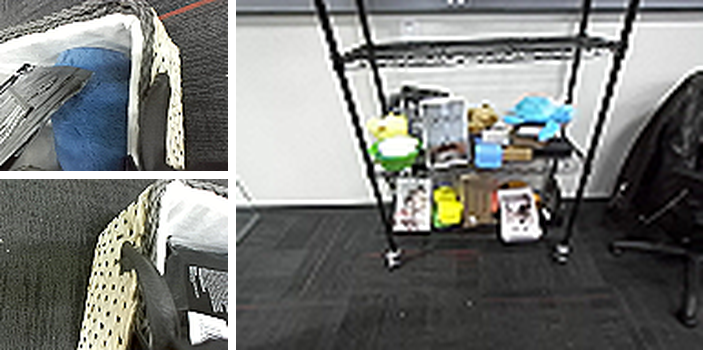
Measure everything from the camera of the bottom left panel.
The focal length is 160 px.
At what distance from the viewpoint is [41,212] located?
0.878 feet

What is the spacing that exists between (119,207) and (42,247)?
159 millimetres

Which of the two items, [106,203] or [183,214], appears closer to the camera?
[183,214]

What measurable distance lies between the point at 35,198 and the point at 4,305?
0.17 metres

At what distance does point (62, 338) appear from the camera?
25.4 centimetres

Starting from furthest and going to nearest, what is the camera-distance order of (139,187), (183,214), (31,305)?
(139,187) > (31,305) > (183,214)

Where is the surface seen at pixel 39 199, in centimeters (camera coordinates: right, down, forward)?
(-12.2, -10.6, 26.9)

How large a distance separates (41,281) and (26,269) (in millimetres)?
29

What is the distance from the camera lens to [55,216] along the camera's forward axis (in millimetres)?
275

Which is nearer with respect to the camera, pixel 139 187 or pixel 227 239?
pixel 227 239

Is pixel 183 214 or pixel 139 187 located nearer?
pixel 183 214

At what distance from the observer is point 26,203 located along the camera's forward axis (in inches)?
10.31

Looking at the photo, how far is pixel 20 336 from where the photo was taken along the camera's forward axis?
23.5cm

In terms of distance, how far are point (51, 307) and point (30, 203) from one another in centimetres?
16.9

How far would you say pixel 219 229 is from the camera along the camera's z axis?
0.20 m

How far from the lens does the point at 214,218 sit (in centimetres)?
18.5

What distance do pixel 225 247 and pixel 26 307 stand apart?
0.31m

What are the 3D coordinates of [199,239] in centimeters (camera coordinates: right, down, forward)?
(12.3, -3.5, 23.3)

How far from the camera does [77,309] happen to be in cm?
26.6

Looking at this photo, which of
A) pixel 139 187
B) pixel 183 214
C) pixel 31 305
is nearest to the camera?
pixel 183 214

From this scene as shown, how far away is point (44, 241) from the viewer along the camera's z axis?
10.36 inches

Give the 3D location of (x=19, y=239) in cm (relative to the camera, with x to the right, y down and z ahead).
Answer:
(-14.5, -3.8, 25.1)

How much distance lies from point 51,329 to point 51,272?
8.8cm
